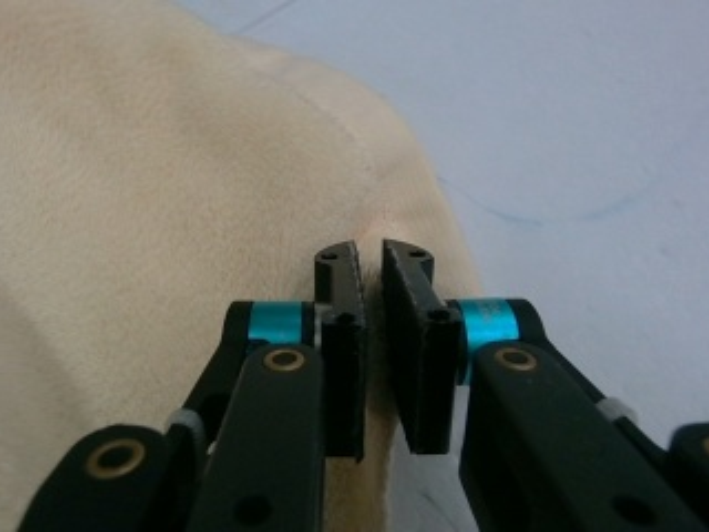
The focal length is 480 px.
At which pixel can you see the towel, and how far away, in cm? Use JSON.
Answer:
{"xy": [74, 222], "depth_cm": 10.7}

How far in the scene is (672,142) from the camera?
137 millimetres

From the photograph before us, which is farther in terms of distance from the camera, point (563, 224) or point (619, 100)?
point (619, 100)

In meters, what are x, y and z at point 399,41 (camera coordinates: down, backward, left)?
(-0.074, -0.160, -0.015)

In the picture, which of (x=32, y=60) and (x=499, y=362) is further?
(x=32, y=60)

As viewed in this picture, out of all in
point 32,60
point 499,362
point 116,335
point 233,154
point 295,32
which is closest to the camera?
point 499,362

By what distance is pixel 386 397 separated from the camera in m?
0.09

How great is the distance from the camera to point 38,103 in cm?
12.8

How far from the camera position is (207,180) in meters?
0.11

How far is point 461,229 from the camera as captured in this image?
11.6 centimetres

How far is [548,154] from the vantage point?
135 millimetres

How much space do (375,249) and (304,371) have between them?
0.04 meters

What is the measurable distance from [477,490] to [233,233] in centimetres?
6.7

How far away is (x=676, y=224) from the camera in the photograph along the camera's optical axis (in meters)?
0.12

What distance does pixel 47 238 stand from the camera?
0.10 m

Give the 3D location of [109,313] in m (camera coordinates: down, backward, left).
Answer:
(0.010, -0.095, 0.050)

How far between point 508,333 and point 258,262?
5.1 centimetres

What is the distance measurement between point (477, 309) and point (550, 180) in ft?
0.22
